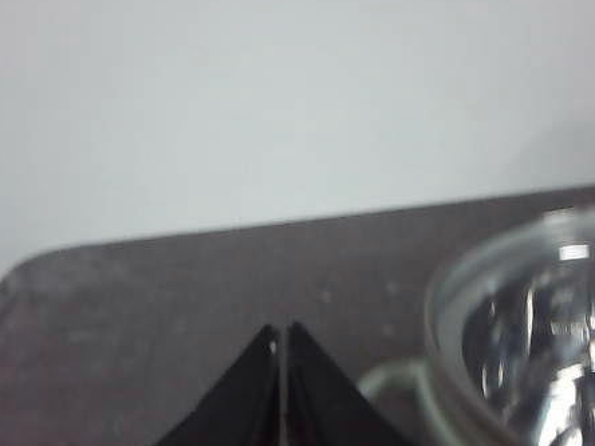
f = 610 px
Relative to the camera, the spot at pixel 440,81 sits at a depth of 72 cm.
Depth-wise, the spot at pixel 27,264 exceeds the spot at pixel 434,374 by 52 cm.
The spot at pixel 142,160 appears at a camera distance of 75 cm.
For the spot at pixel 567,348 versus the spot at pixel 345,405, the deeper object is the spot at pixel 567,348.
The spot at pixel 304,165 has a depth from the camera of 76 cm.
